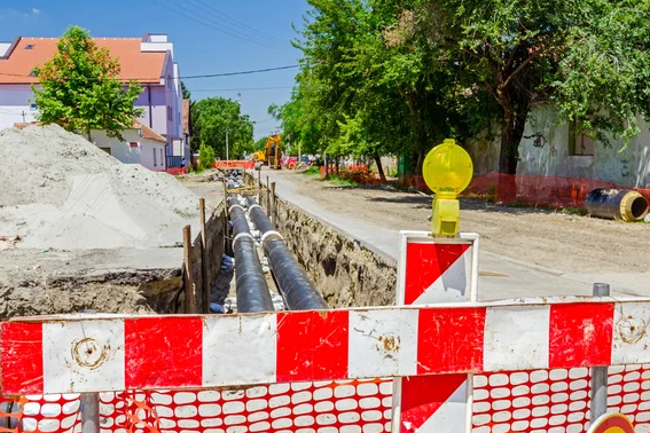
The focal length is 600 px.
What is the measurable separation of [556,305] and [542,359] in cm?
19

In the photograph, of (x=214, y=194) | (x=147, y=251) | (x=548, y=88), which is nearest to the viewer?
(x=147, y=251)

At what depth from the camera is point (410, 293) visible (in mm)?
2085

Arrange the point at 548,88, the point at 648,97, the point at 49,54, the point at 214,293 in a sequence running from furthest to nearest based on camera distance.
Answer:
1. the point at 49,54
2. the point at 548,88
3. the point at 648,97
4. the point at 214,293

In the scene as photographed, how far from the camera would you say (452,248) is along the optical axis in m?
2.08

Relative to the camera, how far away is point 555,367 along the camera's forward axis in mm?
2076

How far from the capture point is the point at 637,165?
1773cm

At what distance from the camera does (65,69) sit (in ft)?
91.5

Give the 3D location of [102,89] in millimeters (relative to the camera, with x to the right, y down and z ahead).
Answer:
(-10279, -5854, 27428)

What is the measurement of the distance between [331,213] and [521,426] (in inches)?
521

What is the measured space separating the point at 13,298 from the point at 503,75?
16.0 metres

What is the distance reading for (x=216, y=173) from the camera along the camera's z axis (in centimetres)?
4382

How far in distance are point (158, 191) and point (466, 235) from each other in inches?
488

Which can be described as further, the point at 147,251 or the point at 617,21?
the point at 617,21

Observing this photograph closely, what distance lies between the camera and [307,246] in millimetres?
13978

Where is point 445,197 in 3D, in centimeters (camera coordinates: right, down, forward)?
(43, -7, 212)

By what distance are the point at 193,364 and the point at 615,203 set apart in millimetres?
15390

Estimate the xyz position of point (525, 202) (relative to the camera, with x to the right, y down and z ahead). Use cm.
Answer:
(666, -48, 1980)

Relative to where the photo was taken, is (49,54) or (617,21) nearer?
(617,21)

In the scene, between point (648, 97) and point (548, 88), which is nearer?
point (648, 97)

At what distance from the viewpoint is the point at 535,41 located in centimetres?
1717

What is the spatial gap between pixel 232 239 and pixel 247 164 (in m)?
48.8

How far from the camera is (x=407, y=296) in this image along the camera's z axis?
2.09m
